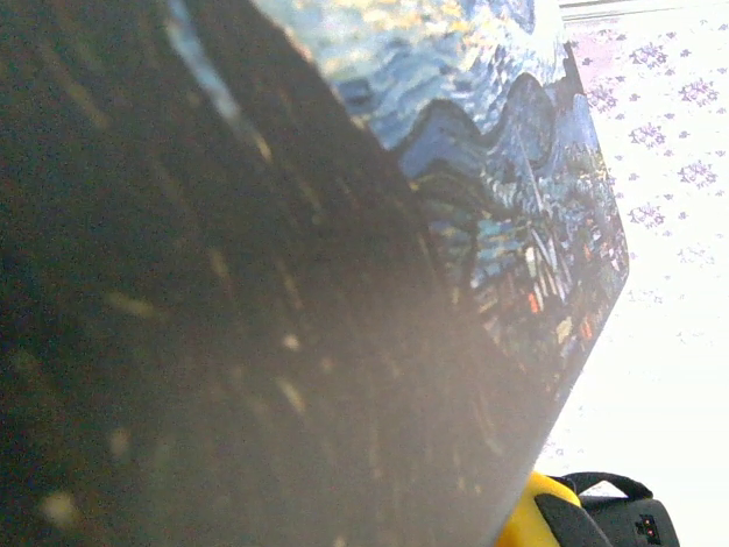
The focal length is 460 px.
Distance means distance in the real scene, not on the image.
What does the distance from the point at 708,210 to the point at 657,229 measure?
0.071 metres

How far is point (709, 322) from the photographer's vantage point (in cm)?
63.4

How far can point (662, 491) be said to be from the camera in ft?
2.119

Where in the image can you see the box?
(514, 168)

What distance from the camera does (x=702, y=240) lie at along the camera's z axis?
0.638 metres

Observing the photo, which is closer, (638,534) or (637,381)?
(638,534)

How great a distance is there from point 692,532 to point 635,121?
0.594m

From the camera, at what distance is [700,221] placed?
0.639 m

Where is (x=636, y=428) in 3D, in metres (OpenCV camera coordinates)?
(0.396, 0.227, 0.655)

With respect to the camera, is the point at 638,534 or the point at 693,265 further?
the point at 693,265

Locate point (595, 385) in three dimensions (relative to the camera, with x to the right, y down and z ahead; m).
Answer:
(0.343, 0.167, 0.669)

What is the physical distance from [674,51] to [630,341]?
42.4cm

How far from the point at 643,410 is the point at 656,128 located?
0.410 m

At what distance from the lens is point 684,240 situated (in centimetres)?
64.4

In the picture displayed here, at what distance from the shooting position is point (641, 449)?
0.653m

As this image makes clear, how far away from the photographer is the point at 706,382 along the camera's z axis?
0.635 metres

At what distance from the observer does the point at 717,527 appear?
2.064 ft
